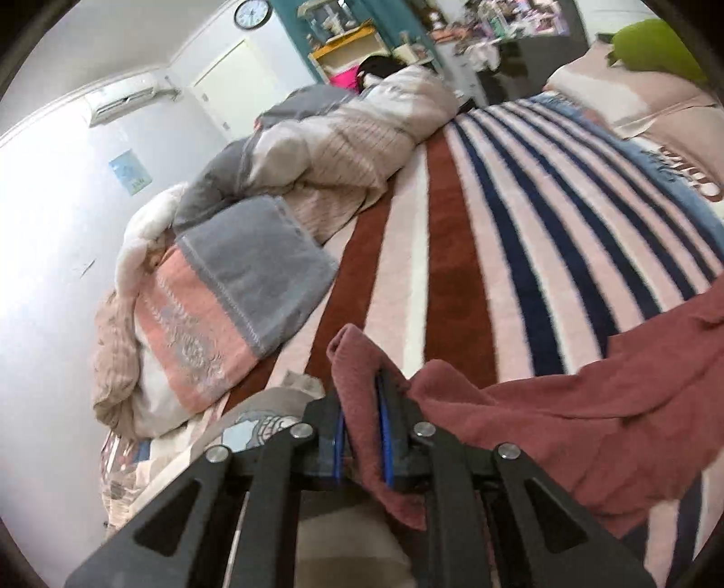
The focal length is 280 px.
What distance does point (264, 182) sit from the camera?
1.536ft

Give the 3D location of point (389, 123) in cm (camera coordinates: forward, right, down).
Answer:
(58.9, 7.7, -45.7)

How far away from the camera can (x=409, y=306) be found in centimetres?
33.5

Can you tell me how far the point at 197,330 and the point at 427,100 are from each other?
88.0 cm

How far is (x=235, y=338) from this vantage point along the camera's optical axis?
14.64 inches

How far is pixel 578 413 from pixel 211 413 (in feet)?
1.463

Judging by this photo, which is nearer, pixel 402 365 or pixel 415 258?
pixel 402 365

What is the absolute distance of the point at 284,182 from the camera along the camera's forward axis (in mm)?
490

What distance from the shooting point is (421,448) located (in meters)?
0.073

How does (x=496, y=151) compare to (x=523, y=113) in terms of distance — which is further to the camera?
(x=523, y=113)

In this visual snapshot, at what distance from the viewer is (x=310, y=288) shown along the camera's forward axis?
1.379 feet

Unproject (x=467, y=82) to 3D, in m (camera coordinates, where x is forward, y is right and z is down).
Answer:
(1.843, 1.024, -2.095)

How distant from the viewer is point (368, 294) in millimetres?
384

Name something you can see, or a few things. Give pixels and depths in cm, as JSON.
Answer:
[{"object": "pants", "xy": [566, 407], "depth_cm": 15.9}]

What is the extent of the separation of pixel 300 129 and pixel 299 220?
0.194 m

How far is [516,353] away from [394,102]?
2.426 feet

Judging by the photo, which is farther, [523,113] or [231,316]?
[523,113]

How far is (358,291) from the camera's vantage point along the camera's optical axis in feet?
1.311
